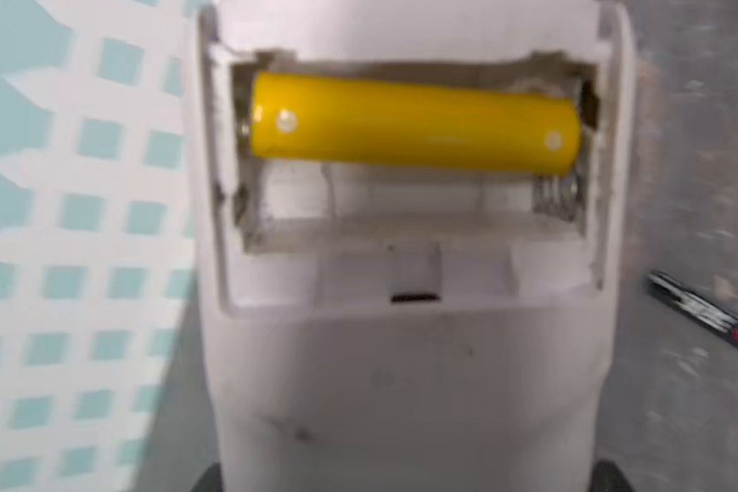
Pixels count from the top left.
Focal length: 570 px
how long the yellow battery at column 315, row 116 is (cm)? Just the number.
4.2
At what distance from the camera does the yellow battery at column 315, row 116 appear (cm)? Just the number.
7.0
